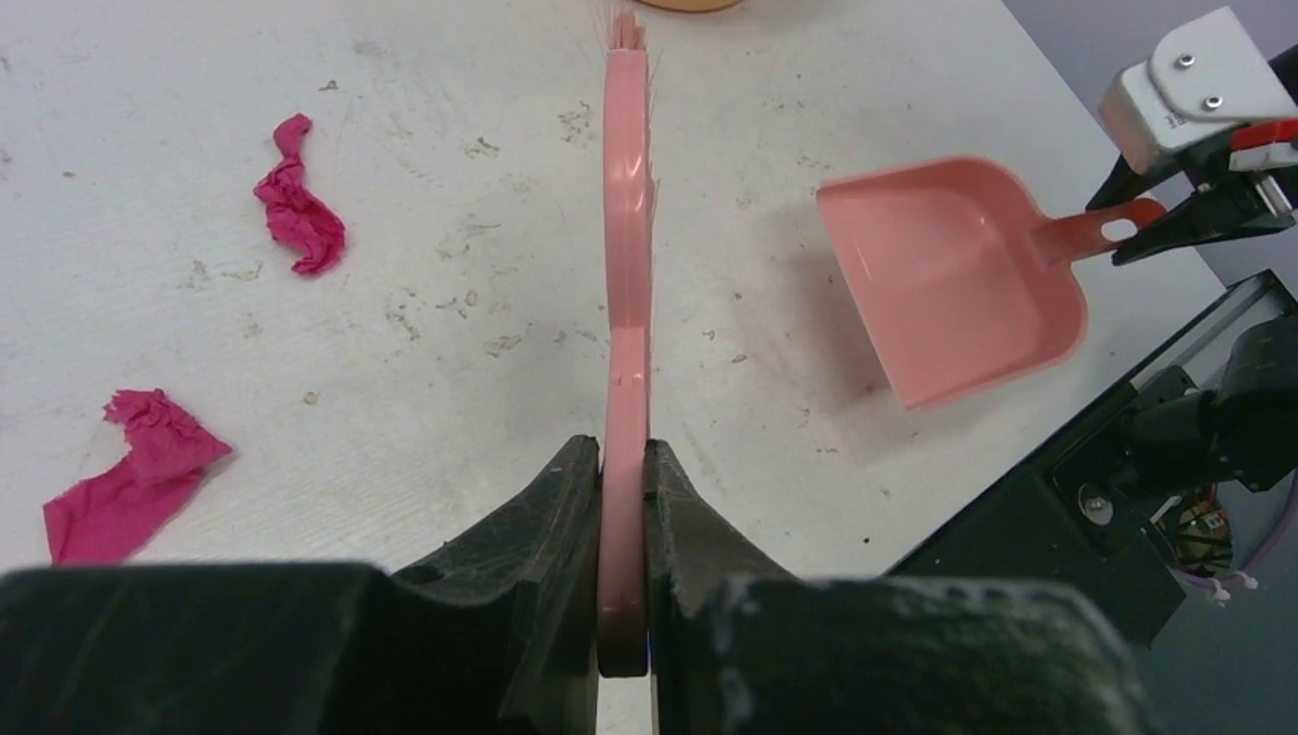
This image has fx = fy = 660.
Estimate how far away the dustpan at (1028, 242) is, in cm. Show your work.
True size ≈ 19.2 cm
Edges: (855, 304), (1151, 199)
Size in the image = √((1151 - 855)² + (304 - 199)²) = 314 px
Depth = focal length · true size / size in the image = 660 · 19.2 / 314 = 40.4 cm
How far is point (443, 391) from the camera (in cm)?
35.4
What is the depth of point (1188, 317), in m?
0.581
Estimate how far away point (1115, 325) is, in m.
0.545
